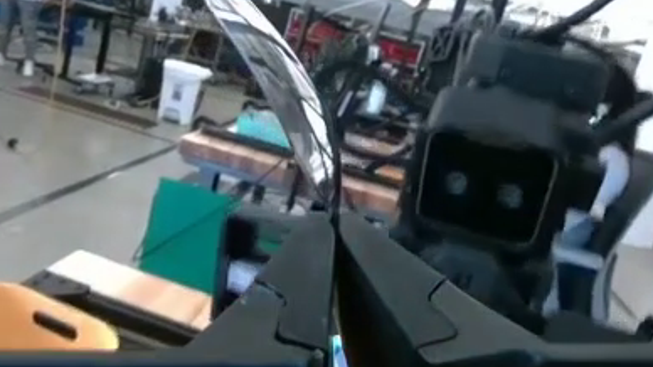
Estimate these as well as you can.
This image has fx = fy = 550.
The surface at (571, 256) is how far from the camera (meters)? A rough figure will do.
approx. 1.62 meters
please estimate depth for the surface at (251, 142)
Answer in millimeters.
approx. 1658 millimeters
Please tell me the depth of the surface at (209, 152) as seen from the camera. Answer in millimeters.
approx. 1533 millimeters
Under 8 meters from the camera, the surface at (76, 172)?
yep
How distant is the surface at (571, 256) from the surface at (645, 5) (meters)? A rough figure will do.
approx. 3.85 meters
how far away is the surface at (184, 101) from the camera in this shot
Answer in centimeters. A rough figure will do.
approx. 518 centimeters
